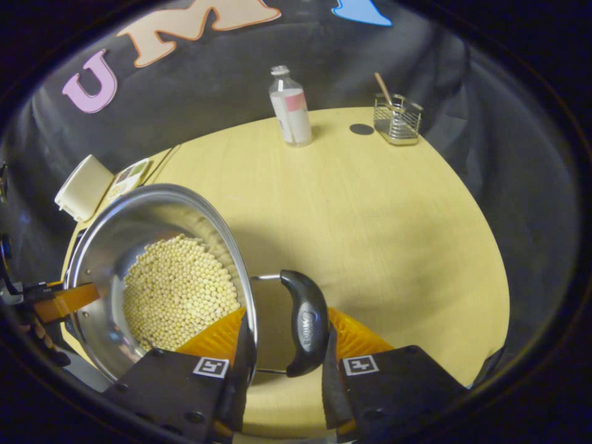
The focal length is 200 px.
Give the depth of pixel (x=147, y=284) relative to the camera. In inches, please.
6.9 in

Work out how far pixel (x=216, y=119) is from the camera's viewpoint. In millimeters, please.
464 mm

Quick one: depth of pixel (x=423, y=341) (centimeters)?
15.6 cm

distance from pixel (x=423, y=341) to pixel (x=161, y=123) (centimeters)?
78.3 cm

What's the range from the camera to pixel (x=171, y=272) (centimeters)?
18.4 cm

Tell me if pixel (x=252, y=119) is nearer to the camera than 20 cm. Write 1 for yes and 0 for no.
0

